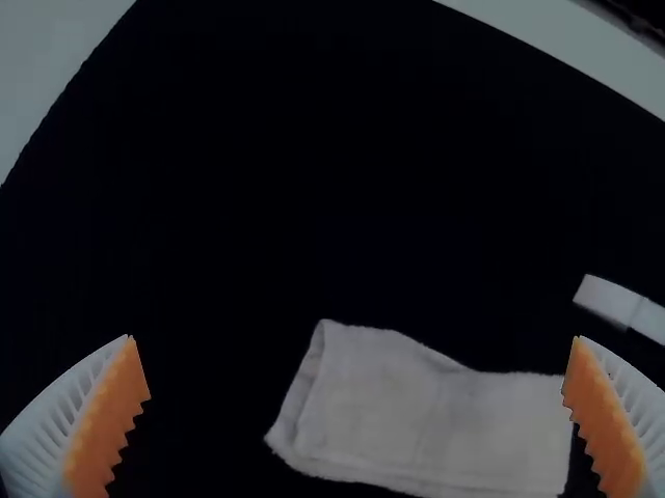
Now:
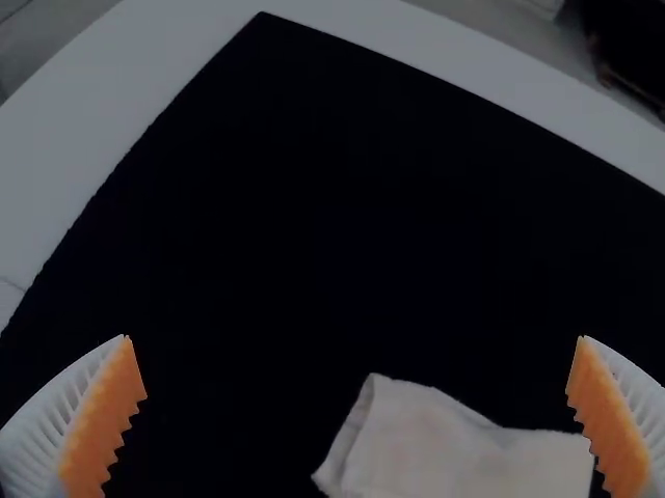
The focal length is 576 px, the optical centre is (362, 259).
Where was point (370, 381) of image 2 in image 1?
[321, 329]
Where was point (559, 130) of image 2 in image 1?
[523, 39]
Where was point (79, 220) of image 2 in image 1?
[11, 176]
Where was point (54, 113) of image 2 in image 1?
out of view
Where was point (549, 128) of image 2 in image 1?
[512, 37]
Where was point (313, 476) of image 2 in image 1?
[266, 438]
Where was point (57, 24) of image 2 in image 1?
out of view
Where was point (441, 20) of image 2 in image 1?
out of view
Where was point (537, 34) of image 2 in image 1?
out of view
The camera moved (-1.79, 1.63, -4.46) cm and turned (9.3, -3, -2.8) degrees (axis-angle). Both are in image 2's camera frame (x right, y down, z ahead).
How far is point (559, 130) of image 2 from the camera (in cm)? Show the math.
Same point in image 1: (523, 39)
Lens distortion: too large to triangulate
Depth ≈ 81.7 cm
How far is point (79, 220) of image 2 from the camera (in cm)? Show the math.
Same point in image 1: (11, 176)
Lens distortion: too large to triangulate
Depth ≈ 45.4 cm
